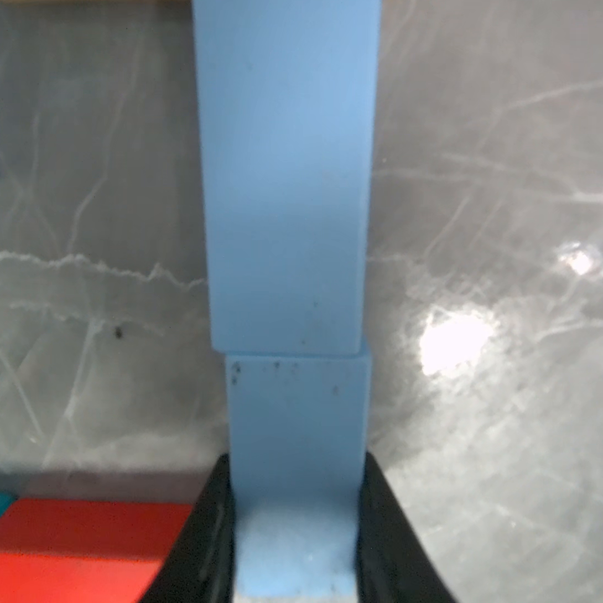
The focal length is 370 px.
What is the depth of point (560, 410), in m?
0.086
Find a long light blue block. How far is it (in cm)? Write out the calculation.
Pixel: (296, 399)
Endpoints: (231, 477), (363, 470)
Size in pixels = sqrt((363 - 231)**2 + (477 - 470)**2) = 132 px
True size ~ 2.8 cm
Depth = focal length * true size / size in pixels = 370 * 2.8 / 132 = 7.8 cm
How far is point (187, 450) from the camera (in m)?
0.096
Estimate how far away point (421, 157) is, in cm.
7.3
